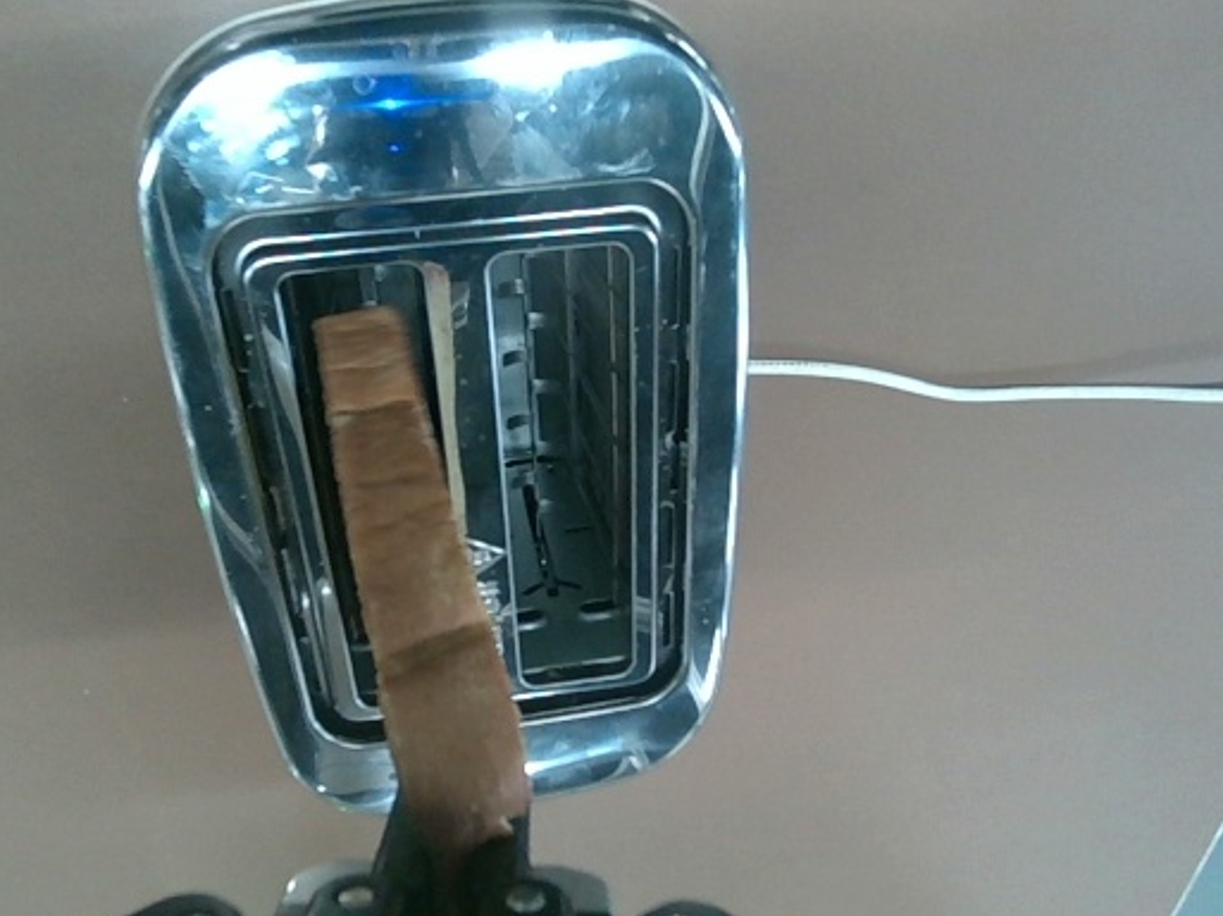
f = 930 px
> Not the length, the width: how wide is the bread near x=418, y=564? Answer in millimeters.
Roughly 20 mm.
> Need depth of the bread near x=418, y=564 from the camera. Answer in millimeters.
Roughly 162 mm.
